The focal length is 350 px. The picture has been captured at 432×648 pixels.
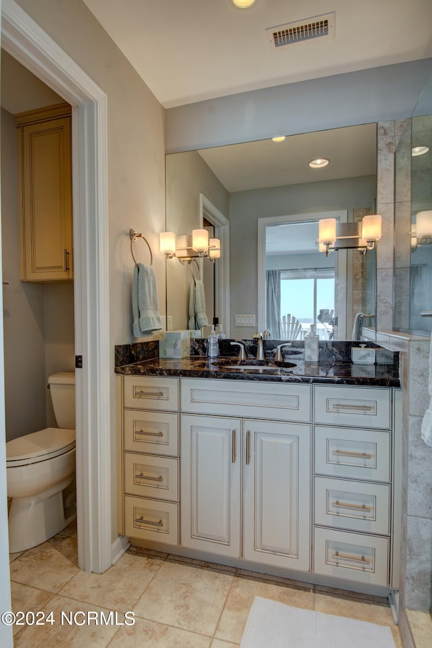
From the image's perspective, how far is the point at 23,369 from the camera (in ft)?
7.54

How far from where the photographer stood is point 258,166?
217 cm

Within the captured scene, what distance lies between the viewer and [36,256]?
86.4 inches

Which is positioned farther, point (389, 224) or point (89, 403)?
point (389, 224)

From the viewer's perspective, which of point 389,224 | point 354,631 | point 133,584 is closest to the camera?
point 354,631

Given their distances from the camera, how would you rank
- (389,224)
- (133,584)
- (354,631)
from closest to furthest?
(354,631) → (133,584) → (389,224)

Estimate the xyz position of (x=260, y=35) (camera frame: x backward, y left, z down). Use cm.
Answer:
(-171, -21, -140)

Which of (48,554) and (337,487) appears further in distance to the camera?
(48,554)

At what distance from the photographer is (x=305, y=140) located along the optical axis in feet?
6.68

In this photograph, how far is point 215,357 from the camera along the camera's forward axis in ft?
7.22

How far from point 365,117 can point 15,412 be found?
271 cm

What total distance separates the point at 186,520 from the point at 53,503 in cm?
79

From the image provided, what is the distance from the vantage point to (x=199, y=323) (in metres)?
2.33

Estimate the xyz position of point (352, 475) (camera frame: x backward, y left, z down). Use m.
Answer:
(-1.43, -0.55, 0.62)

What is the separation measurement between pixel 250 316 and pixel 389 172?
1.10 m

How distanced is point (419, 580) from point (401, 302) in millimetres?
1203

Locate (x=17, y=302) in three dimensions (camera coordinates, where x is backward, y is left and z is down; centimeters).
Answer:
(-227, 128, -14)

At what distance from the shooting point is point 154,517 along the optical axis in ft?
5.59

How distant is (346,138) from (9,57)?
5.91 feet

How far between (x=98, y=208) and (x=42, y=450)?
1224mm

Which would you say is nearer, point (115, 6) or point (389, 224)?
point (115, 6)

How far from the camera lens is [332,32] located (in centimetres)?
167

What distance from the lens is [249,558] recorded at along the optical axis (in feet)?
5.14
